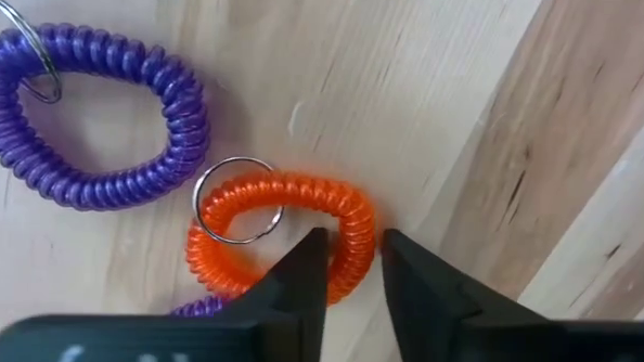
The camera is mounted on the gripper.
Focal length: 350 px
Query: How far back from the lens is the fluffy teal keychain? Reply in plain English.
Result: I can't answer that: there isn't a fluffy teal keychain in the photo.
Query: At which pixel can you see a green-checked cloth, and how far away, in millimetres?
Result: I don't see the green-checked cloth anywhere in the frame.
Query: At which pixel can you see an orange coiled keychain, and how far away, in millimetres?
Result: (x=295, y=232), 96 mm
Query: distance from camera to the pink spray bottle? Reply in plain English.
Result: I can't spot any pink spray bottle.
